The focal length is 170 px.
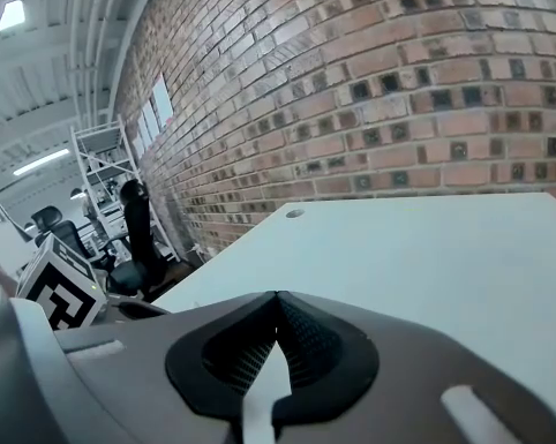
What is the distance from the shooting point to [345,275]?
0.806ft

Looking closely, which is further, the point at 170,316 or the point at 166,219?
the point at 166,219

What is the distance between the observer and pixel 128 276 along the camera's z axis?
1069 millimetres

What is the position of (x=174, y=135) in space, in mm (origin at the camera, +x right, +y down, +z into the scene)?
(-638, -522, 898)

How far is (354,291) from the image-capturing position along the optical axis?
8.43 inches

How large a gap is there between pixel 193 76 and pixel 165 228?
1.867 m

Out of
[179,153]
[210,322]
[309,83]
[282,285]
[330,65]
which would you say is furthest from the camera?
[179,153]

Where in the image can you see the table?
(459, 261)

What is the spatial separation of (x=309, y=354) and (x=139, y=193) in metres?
1.502

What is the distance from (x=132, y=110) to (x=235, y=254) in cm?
191.4

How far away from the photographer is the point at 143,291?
1177 mm

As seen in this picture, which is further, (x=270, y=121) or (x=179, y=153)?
(x=179, y=153)

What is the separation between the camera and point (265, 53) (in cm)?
40.0

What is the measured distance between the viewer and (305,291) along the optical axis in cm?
24.4

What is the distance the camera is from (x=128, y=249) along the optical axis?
1.348 m

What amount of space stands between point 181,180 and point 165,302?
3.323 ft

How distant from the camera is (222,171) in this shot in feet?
2.571

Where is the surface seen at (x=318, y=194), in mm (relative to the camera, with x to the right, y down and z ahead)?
(134, -90, 553)
